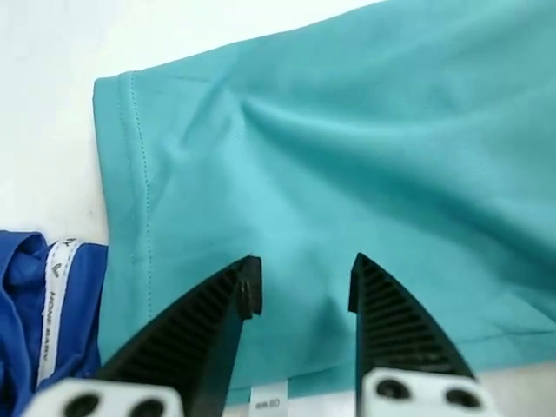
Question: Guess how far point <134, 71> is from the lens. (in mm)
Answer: 196 mm

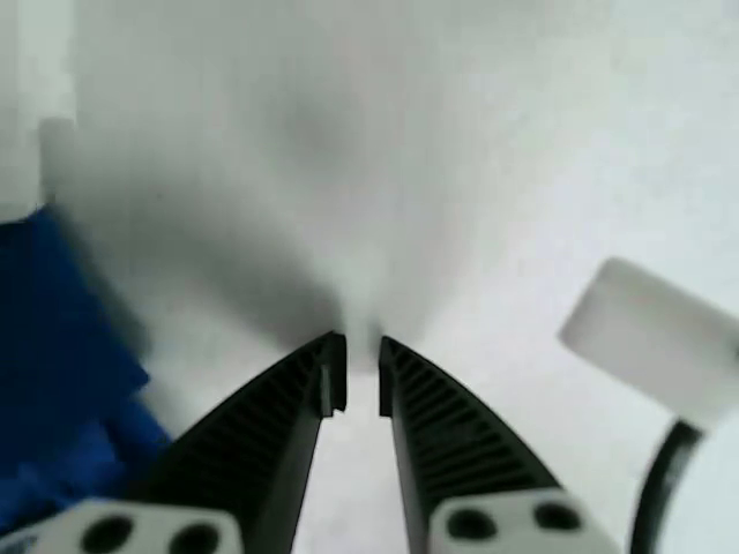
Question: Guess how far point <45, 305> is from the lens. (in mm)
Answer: 113 mm

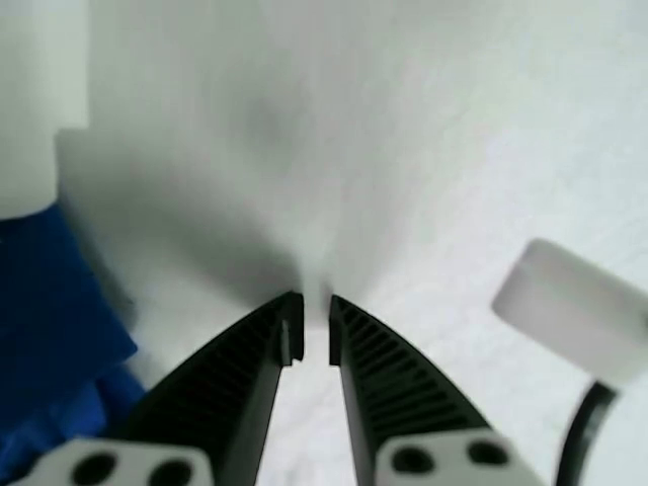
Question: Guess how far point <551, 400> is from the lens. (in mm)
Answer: 159 mm

